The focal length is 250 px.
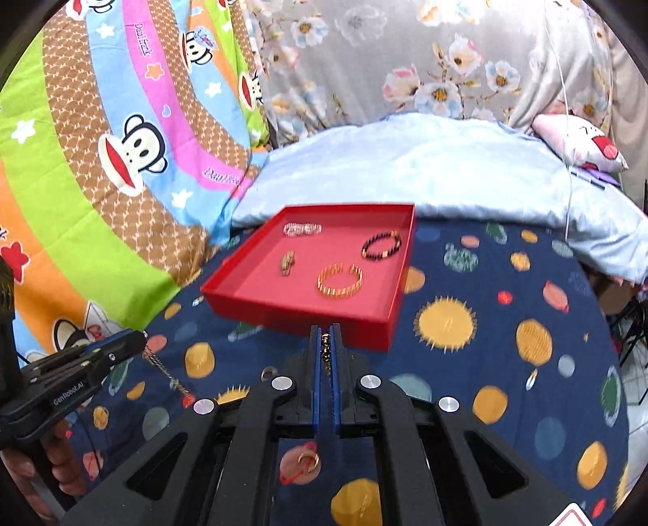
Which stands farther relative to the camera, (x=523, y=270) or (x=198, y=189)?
(x=198, y=189)

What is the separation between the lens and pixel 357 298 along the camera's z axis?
0.302 metres

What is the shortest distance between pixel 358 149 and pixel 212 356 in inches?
29.79

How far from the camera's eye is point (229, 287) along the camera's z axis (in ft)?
1.145

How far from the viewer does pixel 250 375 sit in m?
0.244

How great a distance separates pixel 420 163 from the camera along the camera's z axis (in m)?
0.557

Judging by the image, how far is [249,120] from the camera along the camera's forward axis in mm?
856

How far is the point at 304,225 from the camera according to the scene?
45.3cm

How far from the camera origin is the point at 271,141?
101.7 cm

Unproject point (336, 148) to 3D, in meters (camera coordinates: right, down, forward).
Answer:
(0.041, -0.451, 0.833)

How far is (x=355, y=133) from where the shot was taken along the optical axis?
0.945 meters

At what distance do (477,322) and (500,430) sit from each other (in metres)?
0.122

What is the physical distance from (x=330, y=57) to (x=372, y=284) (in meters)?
1.061

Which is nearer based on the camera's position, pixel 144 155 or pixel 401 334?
pixel 401 334

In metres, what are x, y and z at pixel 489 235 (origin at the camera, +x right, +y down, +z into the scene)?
(0.268, -0.061, 0.347)

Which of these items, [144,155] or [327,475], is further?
[144,155]

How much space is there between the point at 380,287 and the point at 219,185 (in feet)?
1.631
